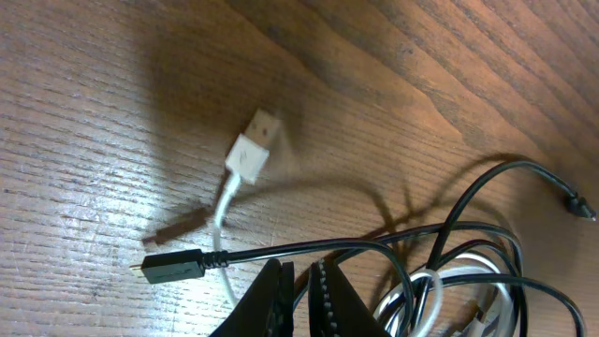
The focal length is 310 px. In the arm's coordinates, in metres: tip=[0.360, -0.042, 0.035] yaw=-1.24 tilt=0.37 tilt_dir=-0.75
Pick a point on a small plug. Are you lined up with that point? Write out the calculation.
Small plug: pixel (577, 205)
Going straight down, the gripper lands at: (266, 216)
Offset right in the image ~ 0.208 m
Offset up in the image ~ -0.019 m, after correcting for the viewing angle (in raw pixels, the point is above the landing spot)
Image right, in the arm's axes = (cos(yaw), sin(yaw)) = (cos(-1.24), sin(-1.24)) = (0.325, -0.946)
Image up, in the arm's axes = (-sin(yaw), cos(yaw)) = (0.946, 0.325)
Move = offset right * image right + offset up * image up = 0.208 * (0.325, -0.946) + (-0.019) * (0.946, 0.325) = (0.050, -0.203) m
New position = tip + move = (0.360, -0.042) + (0.050, -0.203) = (0.410, -0.245) m
Distance to move = sqrt(0.050**2 + (-0.203)**2) = 0.209 m
Lined up (within 0.02 m)? 0.209 >= 0.02, so no
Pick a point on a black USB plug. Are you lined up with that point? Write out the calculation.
Black USB plug: pixel (178, 266)
Going straight down, the gripper lands at: (266, 216)
Offset right in the image ~ -0.038 m
Offset up in the image ~ -0.012 m
Image right, in the arm's axes = (cos(yaw), sin(yaw)) = (cos(-1.24), sin(-1.24)) = (0.325, -0.946)
Image up, in the arm's axes = (-sin(yaw), cos(yaw)) = (0.946, 0.325)
Move = offset right * image right + offset up * image up = -0.038 * (0.325, -0.946) + (-0.012) * (0.946, 0.325) = (-0.024, 0.032) m
New position = tip + move = (0.360, -0.042) + (-0.024, 0.032) = (0.336, -0.010) m
Distance to move = sqrt((-0.024)**2 + 0.032**2) = 0.040 m
Lined up (within 0.02 m)? 0.040 >= 0.02, so no
